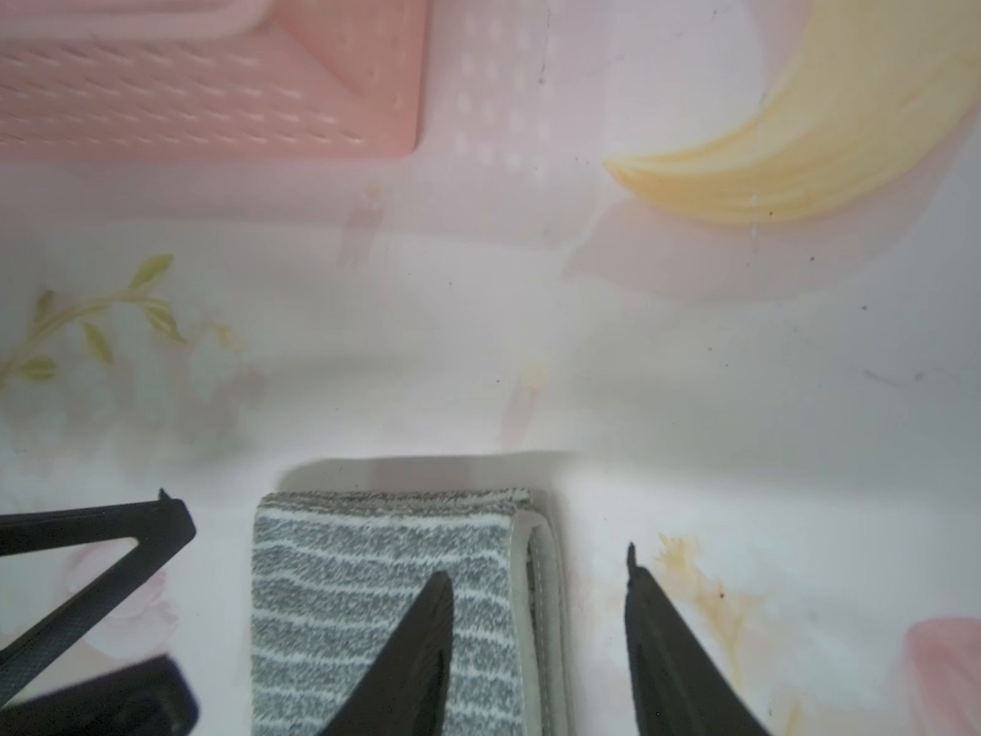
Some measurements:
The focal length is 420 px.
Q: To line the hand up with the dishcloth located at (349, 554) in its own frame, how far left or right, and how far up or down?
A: Move 7.5 centimeters left and 5.2 centimeters down.
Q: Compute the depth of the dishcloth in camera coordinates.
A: Close to 16.6 centimeters.
